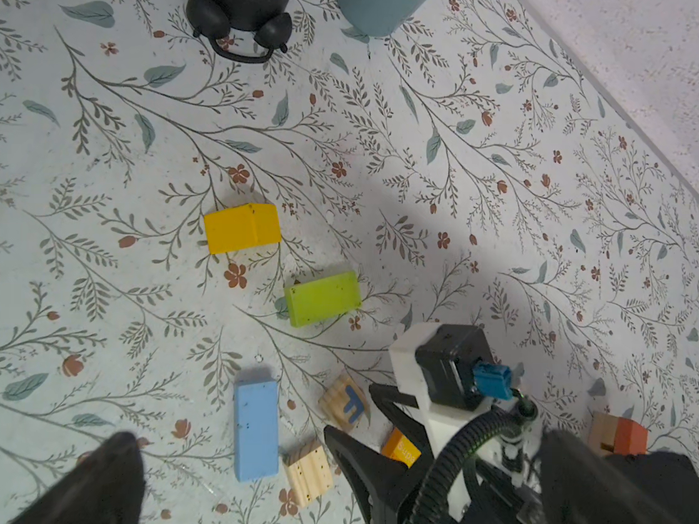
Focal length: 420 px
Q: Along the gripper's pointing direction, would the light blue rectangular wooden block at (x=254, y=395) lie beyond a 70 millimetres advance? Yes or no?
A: Yes
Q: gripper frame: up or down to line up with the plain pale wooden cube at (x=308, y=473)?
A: down
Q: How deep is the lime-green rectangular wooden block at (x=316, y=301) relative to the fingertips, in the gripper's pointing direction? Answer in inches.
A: 8.3
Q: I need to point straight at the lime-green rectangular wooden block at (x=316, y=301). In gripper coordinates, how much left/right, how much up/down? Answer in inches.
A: 0.8 to the left, 4.8 down
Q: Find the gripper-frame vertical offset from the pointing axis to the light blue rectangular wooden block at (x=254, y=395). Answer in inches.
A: 6.2 down
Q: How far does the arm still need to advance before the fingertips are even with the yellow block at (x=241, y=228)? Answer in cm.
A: 21.5
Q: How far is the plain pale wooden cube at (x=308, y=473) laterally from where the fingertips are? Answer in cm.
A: 2.6 to the left
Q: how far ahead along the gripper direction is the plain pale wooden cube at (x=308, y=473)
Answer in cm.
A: 13.9
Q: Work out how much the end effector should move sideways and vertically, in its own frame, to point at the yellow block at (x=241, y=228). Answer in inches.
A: 2.9 to the left, 2.4 down
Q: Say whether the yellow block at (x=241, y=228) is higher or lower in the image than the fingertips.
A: Higher
